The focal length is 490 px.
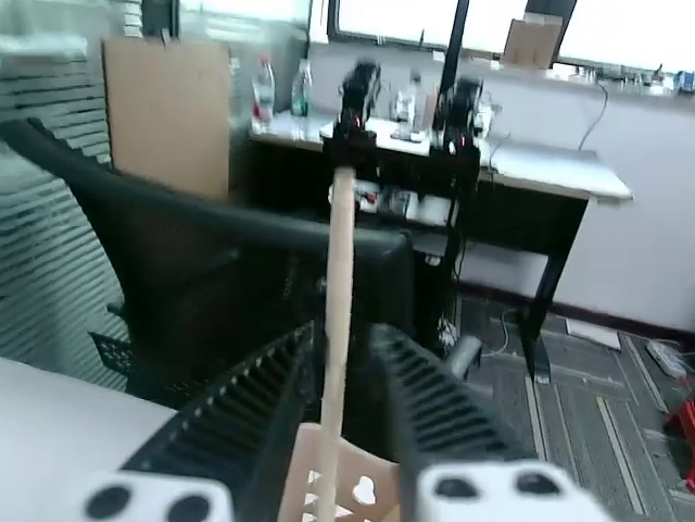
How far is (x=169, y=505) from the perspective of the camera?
71 millimetres

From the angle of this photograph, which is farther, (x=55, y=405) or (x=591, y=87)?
(x=591, y=87)

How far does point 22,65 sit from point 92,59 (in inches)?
5.81

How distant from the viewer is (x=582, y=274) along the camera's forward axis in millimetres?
2054

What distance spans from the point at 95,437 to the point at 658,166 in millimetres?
2040

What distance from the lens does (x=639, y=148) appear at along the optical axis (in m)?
1.833

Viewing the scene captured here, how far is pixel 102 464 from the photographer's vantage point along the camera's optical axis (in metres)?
0.413

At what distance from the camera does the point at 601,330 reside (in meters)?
2.039

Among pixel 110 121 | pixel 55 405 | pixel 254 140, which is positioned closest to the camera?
pixel 55 405

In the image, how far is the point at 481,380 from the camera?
1.683 m

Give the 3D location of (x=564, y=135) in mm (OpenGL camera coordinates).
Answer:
(841, 447, -1871)

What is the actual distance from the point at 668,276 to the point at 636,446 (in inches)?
31.54

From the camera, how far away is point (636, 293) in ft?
6.639

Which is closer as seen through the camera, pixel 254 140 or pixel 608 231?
pixel 254 140

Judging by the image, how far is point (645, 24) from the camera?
1726 millimetres

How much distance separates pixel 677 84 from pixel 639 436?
120.7cm

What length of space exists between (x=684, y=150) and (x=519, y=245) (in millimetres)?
739

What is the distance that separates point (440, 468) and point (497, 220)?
168.2 cm

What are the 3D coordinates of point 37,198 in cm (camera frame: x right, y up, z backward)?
(-49.6, 9.0, -80.8)

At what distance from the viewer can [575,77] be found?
1803 mm

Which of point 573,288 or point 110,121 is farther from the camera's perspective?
point 573,288

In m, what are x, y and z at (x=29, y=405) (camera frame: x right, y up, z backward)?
(-0.289, -0.140, -0.458)

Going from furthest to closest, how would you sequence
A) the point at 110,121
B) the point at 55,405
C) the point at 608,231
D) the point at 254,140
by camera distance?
the point at 608,231 → the point at 254,140 → the point at 110,121 → the point at 55,405
